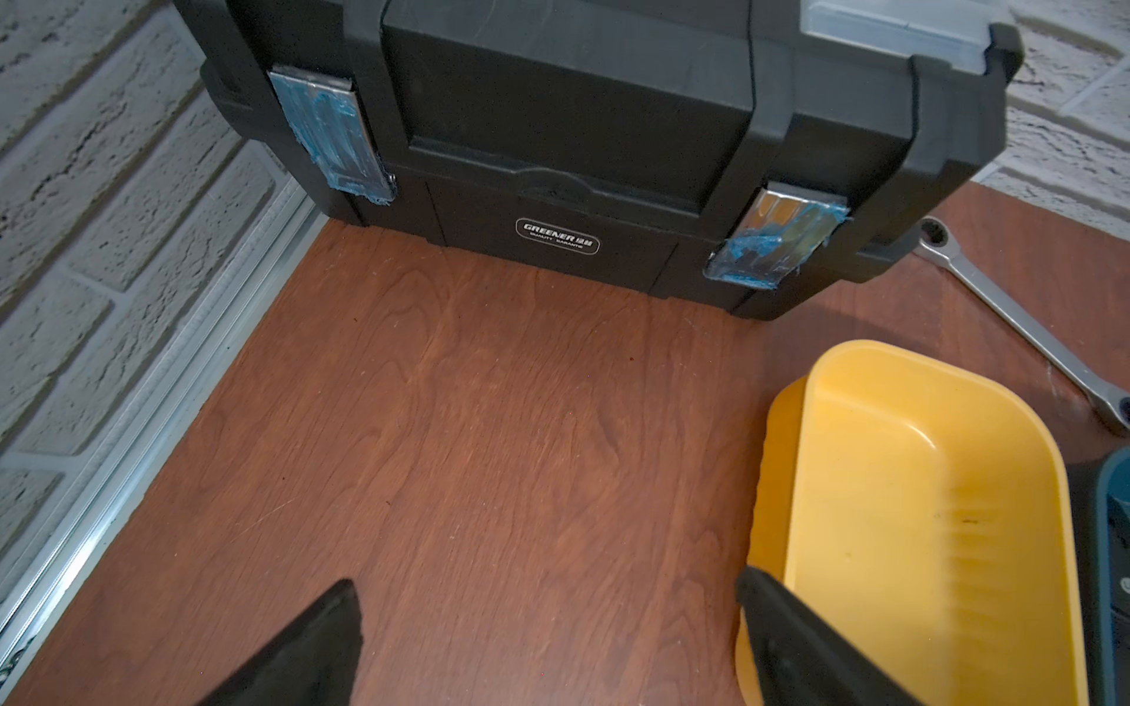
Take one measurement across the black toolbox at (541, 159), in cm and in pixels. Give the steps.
Physical size ≈ 39.6 cm
Edge pixels: (280, 159), (991, 159)
Size in the image = 991 - 280 = 711 px
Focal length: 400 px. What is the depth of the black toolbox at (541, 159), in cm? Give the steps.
Distance from the camera = focal length · physical size / size in the image = 400 · 39.6 / 711 = 22.3 cm
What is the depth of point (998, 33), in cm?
17.6
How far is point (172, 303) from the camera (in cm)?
32.5
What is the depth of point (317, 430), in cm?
28.8
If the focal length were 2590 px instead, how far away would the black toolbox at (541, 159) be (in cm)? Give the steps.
Distance from the camera = focal length · physical size / size in the image = 2590 · 39.6 / 711 = 144.3 cm
